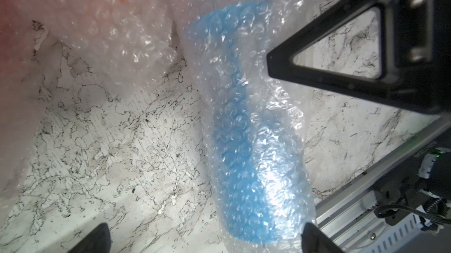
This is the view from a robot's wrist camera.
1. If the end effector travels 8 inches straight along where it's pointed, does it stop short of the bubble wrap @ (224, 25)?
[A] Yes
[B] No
B
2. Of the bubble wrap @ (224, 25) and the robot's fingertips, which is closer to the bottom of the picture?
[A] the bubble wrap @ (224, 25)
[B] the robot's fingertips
B
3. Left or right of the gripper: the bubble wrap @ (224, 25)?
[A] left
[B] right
B
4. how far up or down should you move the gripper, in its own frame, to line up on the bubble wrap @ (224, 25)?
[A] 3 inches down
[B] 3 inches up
B
